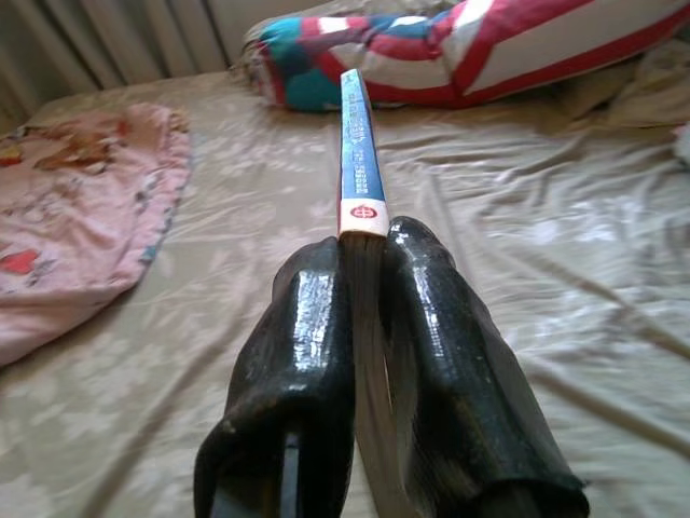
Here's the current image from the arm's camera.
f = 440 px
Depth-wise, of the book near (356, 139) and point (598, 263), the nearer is the book near (356, 139).
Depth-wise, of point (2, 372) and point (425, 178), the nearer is point (2, 372).
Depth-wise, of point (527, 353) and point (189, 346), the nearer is point (527, 353).
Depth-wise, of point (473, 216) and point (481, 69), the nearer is point (473, 216).
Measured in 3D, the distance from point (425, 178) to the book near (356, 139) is 67cm.
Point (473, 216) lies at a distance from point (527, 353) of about 27cm.
